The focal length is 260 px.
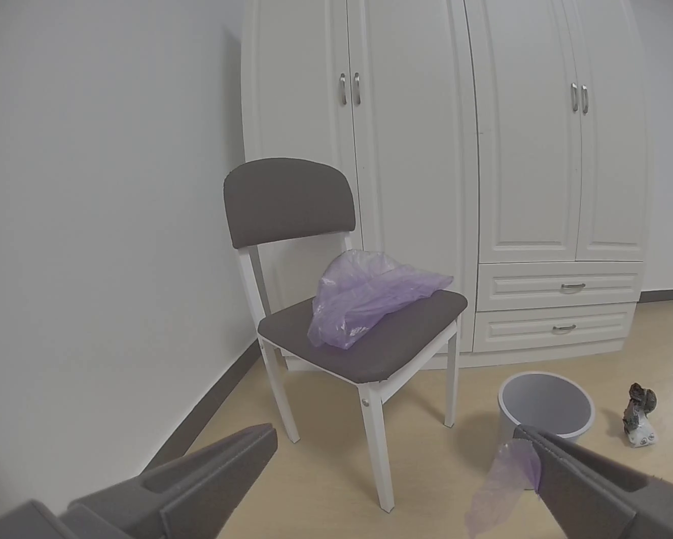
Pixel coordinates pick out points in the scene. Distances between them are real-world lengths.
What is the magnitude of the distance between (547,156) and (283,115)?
0.906 m

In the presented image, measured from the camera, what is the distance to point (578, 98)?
58.5 cm

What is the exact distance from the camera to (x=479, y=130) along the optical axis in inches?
28.32

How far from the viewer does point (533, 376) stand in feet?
1.667

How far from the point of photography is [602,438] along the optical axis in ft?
1.364

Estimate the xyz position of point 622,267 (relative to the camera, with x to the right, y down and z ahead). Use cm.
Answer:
(110.9, -4.6, 66.0)

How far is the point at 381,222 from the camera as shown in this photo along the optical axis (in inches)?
34.27

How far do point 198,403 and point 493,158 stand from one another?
1313 millimetres

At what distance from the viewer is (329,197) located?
2.449 feet

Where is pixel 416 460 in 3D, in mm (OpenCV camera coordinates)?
(199, 519, 582)

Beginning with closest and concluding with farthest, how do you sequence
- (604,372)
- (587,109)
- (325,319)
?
(325,319)
(587,109)
(604,372)

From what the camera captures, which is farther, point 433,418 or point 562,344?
point 562,344

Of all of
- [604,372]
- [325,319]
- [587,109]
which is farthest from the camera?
[604,372]

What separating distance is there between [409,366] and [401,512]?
0.390 m

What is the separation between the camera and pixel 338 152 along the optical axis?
2.773 ft

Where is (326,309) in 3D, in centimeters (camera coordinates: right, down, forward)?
(-1.8, 6.7, 44.2)

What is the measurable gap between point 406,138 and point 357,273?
19.94 inches

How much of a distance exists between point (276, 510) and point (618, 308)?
4.718 feet

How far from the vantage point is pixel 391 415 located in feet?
2.545

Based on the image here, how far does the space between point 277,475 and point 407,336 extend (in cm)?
57.8

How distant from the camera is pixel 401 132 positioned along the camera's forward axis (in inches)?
30.85

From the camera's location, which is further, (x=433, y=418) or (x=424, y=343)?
(x=433, y=418)

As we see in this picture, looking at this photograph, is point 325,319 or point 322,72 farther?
point 322,72
